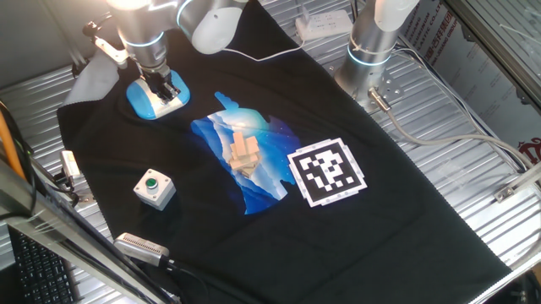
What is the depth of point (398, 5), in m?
0.90
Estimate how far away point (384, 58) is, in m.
1.08
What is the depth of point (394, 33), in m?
1.00
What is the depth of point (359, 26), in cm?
101.4
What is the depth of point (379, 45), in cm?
102.2
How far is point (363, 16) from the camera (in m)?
0.99
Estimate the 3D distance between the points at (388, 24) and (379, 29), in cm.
2.8
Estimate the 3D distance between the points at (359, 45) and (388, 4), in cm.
16.9
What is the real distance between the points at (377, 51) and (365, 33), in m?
0.06
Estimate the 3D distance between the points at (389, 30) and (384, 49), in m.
0.07
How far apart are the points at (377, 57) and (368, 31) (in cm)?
9.1
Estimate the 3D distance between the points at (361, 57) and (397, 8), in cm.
18.8
